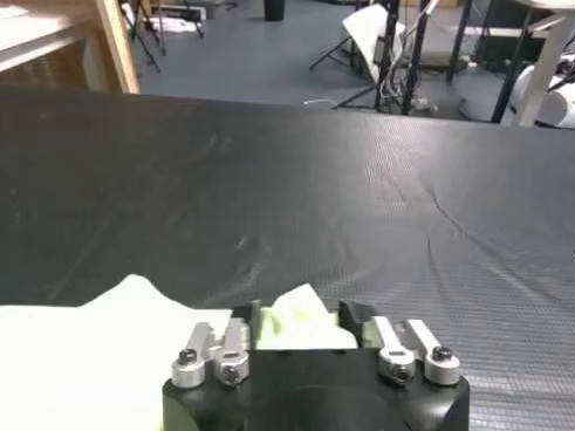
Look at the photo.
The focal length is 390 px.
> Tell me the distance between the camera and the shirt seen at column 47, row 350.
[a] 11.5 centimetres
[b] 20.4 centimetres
b
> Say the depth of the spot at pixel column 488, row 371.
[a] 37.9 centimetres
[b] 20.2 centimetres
b
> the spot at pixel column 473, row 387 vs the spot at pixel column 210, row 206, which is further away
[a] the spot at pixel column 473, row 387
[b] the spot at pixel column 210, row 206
b
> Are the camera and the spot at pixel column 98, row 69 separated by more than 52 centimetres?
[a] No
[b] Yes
b
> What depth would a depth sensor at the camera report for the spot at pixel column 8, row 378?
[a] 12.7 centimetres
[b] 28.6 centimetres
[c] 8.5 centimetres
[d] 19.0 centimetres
d
